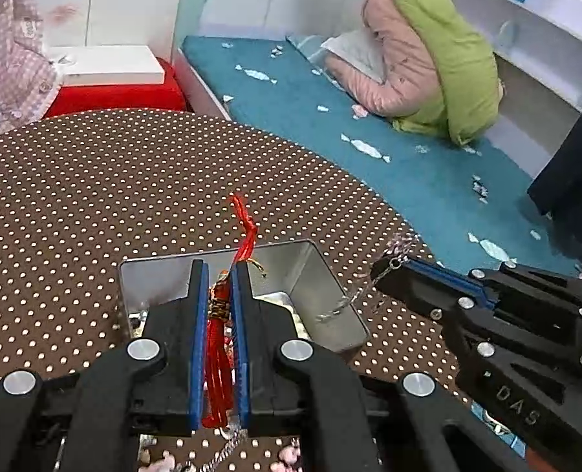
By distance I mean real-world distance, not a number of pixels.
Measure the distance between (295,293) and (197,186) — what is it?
0.545ft

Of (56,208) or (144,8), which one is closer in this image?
(56,208)

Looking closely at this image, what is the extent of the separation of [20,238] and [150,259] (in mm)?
148

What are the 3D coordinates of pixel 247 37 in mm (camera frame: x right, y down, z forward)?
(-172, -888, 1616)

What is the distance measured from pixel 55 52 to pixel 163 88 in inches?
18.38

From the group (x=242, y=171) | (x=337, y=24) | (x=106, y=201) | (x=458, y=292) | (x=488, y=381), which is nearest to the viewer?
(x=488, y=381)

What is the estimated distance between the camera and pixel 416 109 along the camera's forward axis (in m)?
1.324

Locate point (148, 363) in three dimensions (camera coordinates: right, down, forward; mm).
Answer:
(-28, 27, 76)

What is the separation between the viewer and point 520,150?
58.89 inches

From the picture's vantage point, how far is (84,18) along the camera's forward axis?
1.204 metres

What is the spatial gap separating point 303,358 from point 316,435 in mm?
20

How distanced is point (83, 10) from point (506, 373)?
1628 mm

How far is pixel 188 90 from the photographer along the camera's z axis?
139.7cm

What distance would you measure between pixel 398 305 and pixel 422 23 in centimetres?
125.0

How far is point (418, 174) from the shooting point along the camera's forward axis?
1181mm

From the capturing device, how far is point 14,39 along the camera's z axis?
899 millimetres

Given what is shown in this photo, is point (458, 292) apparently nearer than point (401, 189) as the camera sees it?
Yes

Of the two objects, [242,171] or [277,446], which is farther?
[242,171]

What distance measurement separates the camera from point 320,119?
1242 millimetres

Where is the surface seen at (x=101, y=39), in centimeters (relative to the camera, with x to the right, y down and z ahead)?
(-73.8, -77.5, 130.2)

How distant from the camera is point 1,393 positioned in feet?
0.188

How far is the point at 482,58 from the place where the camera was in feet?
4.110

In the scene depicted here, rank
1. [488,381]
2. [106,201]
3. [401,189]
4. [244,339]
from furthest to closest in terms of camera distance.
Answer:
[401,189], [106,201], [488,381], [244,339]
